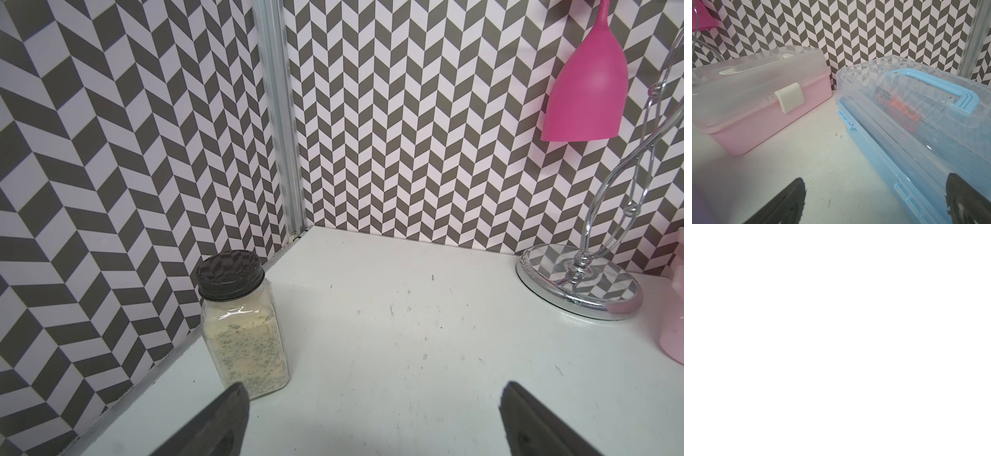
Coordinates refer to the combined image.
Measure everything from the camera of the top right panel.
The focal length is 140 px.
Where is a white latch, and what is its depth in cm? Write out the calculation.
Location: (789, 98)
Opposite edges: (786, 87), (795, 107)
Size in pixels = √((795 - 786)² + (107 - 87)²) = 22 px
Actual size ≈ 5.1 cm
Distance = focal length · actual size / size in pixels = 140 · 5.1 / 22 = 32.5 cm
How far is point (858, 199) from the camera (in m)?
0.195
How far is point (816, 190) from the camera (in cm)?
20.7
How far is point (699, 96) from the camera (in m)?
0.210
